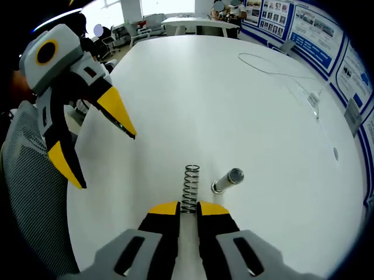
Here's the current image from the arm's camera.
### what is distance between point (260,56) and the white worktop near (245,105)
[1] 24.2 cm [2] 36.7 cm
[2] 36.7 cm

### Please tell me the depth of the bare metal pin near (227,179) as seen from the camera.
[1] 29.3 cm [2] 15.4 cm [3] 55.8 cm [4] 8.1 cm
[4] 8.1 cm

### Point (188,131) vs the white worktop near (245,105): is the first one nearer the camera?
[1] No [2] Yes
[2] Yes

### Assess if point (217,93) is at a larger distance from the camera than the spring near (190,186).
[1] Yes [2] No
[1] Yes

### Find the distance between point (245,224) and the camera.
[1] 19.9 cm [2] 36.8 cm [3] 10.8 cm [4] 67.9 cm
[3] 10.8 cm

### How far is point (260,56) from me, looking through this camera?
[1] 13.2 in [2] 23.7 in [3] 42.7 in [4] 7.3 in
[1] 13.2 in

